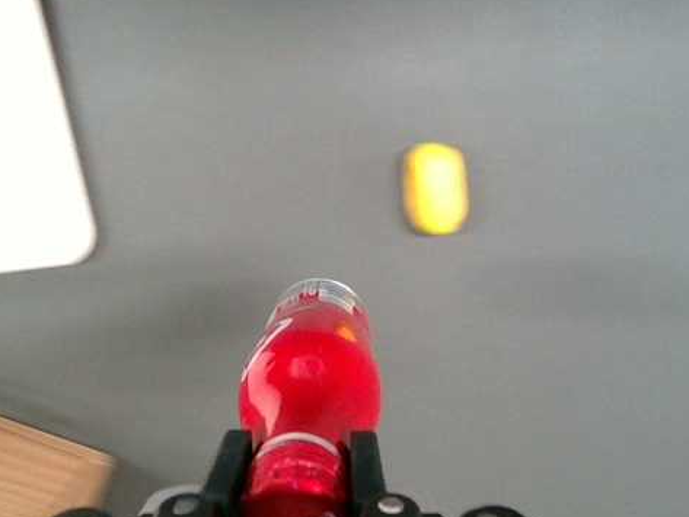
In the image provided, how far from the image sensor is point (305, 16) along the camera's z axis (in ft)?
1.573

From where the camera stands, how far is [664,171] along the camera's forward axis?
521 mm

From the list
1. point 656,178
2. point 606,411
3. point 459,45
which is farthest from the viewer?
point 606,411

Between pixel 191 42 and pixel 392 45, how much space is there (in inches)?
6.81

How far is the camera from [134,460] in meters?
0.573

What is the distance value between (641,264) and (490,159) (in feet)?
0.598

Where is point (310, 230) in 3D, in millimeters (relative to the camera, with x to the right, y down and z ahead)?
(-31, -26, 524)

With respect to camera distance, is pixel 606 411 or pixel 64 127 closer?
pixel 64 127

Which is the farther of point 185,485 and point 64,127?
point 185,485

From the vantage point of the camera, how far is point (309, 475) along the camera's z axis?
12.2 cm

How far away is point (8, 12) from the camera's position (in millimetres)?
471

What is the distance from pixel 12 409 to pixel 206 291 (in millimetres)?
239

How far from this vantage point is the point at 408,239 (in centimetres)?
52.9

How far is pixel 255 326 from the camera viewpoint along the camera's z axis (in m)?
0.544

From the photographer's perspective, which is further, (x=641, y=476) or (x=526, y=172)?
(x=641, y=476)

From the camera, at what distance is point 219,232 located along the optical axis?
52.1 cm

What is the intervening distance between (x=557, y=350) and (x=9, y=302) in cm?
53.9

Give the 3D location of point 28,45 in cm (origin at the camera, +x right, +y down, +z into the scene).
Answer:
(-27.3, -18.4, 47.7)

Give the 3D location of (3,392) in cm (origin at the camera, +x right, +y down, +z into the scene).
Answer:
(-34.4, 13.5, 54.9)

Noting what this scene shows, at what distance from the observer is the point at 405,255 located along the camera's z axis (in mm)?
533

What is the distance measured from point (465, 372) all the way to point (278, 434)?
44.3 cm

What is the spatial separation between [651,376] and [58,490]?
576 millimetres

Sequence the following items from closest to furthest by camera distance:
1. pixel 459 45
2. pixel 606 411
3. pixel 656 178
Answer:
pixel 459 45
pixel 656 178
pixel 606 411
